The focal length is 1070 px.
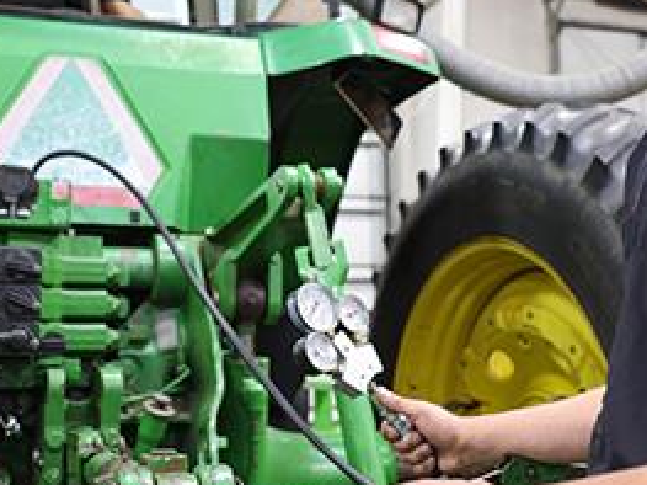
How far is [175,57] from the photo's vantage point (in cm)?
285

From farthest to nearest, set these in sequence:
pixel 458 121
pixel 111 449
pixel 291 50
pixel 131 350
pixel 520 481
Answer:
pixel 458 121 → pixel 291 50 → pixel 131 350 → pixel 111 449 → pixel 520 481

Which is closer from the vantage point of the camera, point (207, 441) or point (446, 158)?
point (207, 441)

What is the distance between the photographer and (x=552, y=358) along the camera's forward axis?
285 centimetres

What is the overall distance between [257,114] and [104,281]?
2.49 ft

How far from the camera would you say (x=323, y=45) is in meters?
2.94

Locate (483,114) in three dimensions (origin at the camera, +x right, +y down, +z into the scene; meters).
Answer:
(1.59, -1.28, 10.66)

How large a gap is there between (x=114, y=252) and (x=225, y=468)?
0.87m

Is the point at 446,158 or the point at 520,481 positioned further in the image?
the point at 446,158

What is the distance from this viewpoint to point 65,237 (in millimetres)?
2383

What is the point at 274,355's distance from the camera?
316cm

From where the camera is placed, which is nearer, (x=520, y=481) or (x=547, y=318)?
(x=520, y=481)

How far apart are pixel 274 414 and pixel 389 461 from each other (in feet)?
2.18

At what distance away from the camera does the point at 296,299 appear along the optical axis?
65.0 inches

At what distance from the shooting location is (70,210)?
2429mm

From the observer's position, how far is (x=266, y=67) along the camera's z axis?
3.00 metres

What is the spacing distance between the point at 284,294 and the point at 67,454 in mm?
649

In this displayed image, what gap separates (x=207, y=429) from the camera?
2327 mm

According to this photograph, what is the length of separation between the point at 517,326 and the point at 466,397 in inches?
14.0

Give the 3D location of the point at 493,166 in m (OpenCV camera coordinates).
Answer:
(0.46, -0.21, 2.89)

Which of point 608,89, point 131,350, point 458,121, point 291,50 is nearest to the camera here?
point 131,350

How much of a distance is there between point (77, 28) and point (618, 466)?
6.61 feet

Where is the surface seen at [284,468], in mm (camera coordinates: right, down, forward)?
(-89, 503, 2420)
